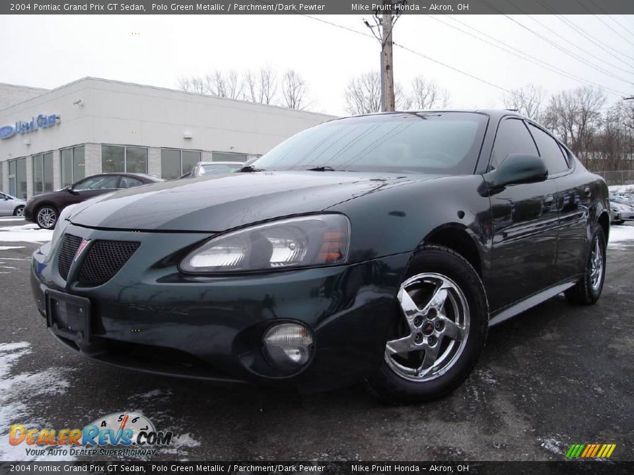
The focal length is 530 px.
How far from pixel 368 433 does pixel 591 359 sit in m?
1.60

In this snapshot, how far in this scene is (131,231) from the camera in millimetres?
2020

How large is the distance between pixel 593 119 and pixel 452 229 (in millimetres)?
58712

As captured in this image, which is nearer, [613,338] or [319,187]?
[319,187]

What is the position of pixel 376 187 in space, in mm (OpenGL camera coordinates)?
(249, 210, -2236)

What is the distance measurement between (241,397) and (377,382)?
636mm

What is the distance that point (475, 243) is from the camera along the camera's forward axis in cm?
250

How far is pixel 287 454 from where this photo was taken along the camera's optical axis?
72.8 inches

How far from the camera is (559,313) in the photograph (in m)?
4.06

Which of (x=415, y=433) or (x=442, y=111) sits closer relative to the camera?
(x=415, y=433)

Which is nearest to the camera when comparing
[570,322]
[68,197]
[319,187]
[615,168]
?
[319,187]

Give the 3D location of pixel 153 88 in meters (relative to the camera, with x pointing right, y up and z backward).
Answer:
(-7.15, 6.51, -23.20)

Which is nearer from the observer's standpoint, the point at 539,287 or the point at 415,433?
the point at 415,433

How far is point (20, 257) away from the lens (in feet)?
21.8

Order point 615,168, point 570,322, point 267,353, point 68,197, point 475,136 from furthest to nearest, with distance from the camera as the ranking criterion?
point 615,168, point 68,197, point 570,322, point 475,136, point 267,353

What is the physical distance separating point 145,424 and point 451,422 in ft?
3.94

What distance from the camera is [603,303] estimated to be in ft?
14.5

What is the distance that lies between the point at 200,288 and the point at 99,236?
0.55 meters

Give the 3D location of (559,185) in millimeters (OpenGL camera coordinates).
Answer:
(1569, 336, -3439)

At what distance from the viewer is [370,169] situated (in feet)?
9.19

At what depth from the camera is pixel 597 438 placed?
199 cm

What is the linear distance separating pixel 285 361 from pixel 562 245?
91.2 inches

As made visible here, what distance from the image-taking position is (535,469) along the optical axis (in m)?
1.76
